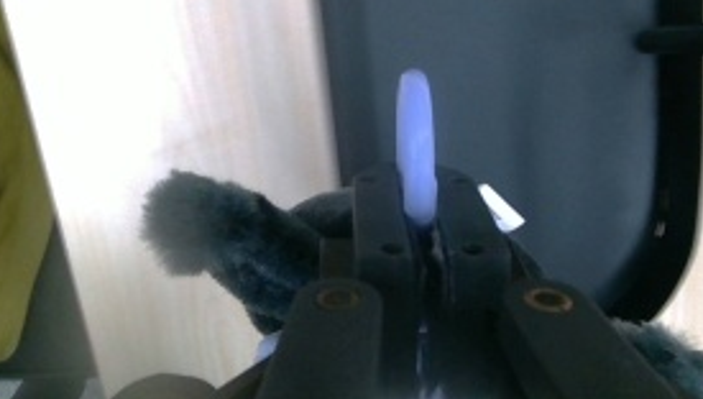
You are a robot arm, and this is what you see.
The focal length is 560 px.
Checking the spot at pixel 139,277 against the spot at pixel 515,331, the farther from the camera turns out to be the spot at pixel 139,277.
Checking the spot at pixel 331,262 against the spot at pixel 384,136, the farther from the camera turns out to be the spot at pixel 384,136.
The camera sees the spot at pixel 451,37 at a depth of 24.9 centimeters.
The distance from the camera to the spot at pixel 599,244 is 27.0 centimeters.
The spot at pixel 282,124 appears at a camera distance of 26.6 centimeters.
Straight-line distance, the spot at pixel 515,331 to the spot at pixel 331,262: 3.2 centimeters.
